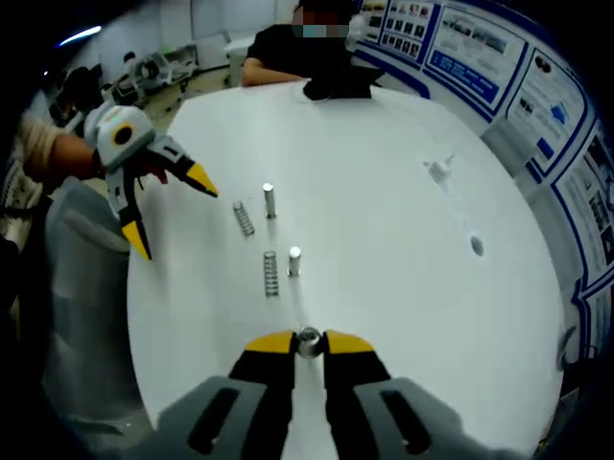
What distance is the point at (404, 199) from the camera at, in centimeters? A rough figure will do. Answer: The distance between the lens and the point at (404, 199) is 32 centimeters.
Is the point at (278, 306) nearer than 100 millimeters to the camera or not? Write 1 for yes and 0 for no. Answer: 0
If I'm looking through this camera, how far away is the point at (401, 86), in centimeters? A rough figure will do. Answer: The point at (401, 86) has a depth from the camera of 206 centimeters.
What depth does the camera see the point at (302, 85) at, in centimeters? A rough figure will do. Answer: The estimated depth of the point at (302, 85) from the camera is 53 centimeters.
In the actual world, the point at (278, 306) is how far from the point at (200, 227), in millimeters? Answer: A straight line from the point at (278, 306) to the point at (200, 227) would be 155 millimeters long.
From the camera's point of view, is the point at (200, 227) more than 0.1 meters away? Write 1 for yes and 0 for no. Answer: 1
